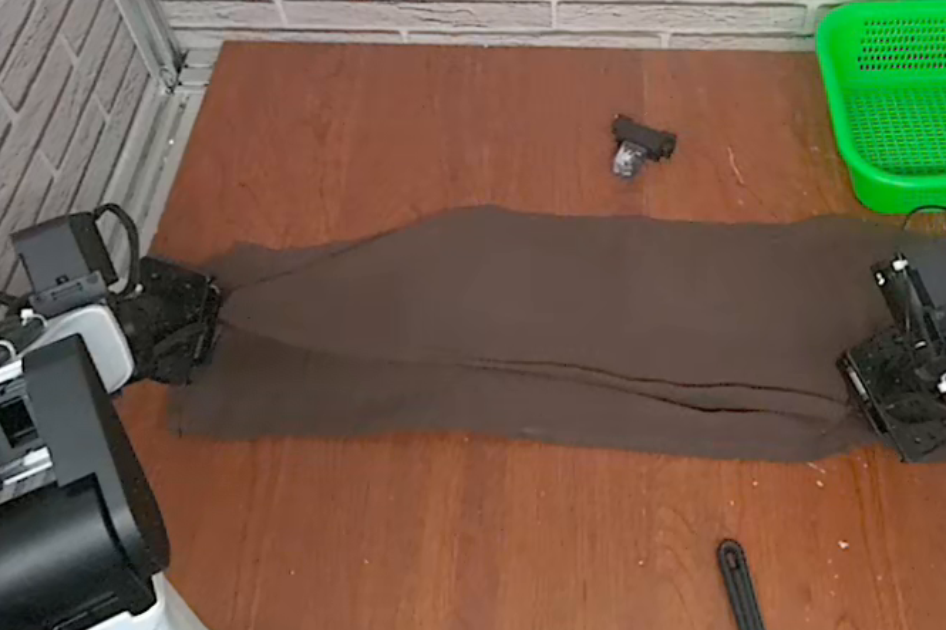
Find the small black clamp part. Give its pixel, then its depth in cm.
(633, 144), 113.9 cm
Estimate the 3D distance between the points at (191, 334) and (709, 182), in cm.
54.9
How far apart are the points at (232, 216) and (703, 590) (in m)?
0.625
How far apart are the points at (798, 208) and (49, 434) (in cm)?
76.9
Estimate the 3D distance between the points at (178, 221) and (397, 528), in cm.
43.5
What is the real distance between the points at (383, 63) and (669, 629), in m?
0.720
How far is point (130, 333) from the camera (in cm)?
71.9
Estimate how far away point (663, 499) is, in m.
0.904
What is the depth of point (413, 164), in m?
1.143
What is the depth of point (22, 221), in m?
0.972
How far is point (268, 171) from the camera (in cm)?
113.5
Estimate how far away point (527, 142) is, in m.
1.168
